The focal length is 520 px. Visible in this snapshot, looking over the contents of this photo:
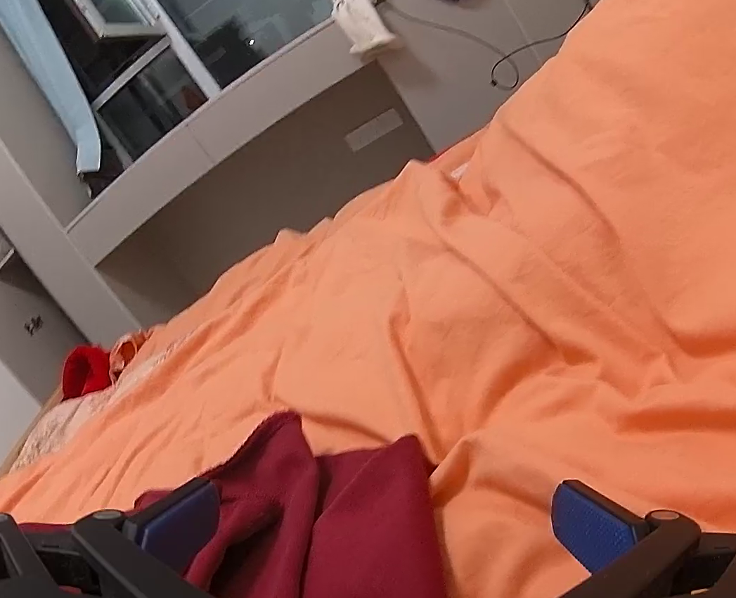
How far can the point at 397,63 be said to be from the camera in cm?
166.2

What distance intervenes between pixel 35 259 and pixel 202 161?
91.6 cm

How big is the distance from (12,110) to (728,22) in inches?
100.93

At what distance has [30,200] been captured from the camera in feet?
6.07

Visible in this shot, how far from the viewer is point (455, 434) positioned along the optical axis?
0.986 feet

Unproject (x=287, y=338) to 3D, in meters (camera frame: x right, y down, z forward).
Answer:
(-0.083, 0.040, 0.533)

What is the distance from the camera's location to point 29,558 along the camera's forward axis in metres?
0.06

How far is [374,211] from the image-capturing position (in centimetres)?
67.1

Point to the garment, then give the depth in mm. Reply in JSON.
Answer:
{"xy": [366, 538], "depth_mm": 235}

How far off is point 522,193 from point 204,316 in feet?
3.31

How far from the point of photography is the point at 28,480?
0.68 m

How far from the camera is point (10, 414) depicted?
1.83 m

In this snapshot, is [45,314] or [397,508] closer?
[397,508]

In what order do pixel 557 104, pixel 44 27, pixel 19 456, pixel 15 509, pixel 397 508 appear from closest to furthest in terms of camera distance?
1. pixel 397 508
2. pixel 557 104
3. pixel 15 509
4. pixel 19 456
5. pixel 44 27

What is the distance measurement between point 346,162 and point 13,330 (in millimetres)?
1753

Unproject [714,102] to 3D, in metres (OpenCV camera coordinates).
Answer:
(0.234, -0.143, 0.282)

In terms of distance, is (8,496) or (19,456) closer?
(8,496)

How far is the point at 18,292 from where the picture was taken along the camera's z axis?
2140 mm
